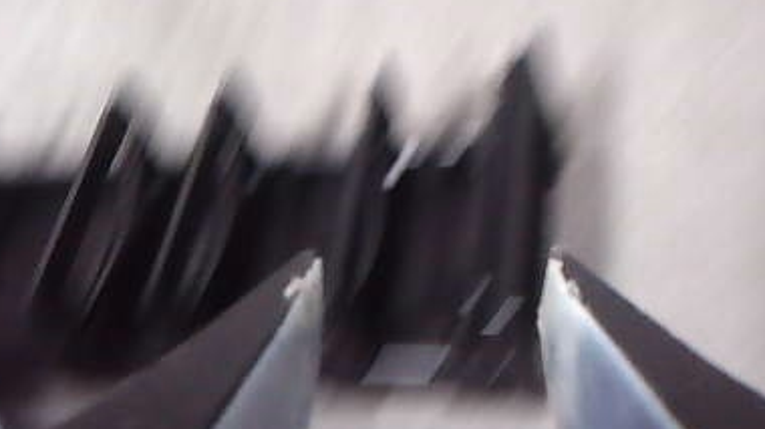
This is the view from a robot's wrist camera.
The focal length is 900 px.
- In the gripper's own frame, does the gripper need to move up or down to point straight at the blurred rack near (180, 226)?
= down
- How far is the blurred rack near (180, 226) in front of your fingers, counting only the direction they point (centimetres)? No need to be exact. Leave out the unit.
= 21
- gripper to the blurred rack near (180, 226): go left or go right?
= left
